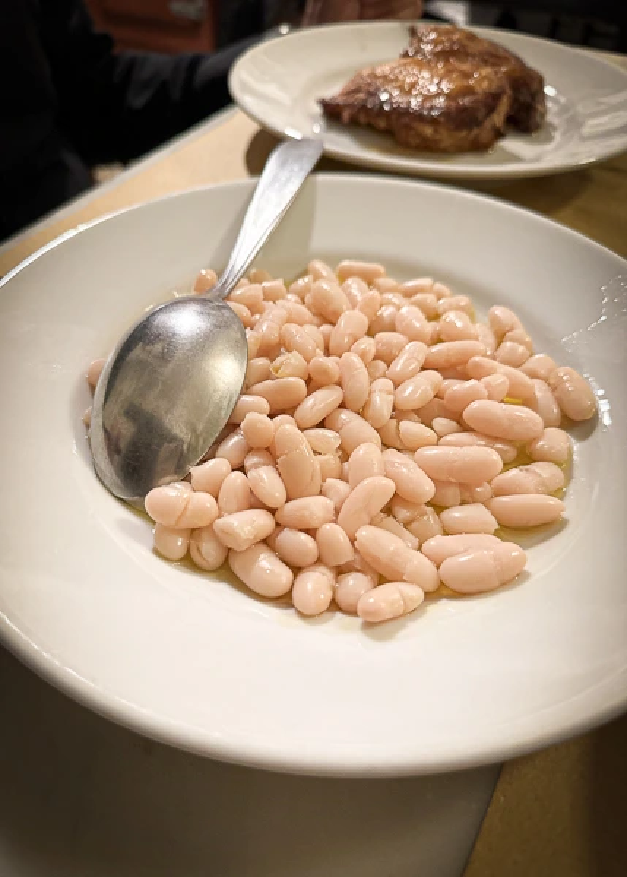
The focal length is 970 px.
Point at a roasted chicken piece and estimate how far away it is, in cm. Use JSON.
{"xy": [443, 92], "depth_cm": 45.9}
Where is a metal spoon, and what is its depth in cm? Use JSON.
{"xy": [186, 357], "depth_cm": 31.6}
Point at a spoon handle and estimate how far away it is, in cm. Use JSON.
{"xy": [269, 206], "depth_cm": 37.7}
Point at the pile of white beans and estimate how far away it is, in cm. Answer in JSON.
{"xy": [373, 445], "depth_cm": 30.2}
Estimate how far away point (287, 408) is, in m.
0.319
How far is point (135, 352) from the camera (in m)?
0.313
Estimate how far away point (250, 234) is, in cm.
37.0
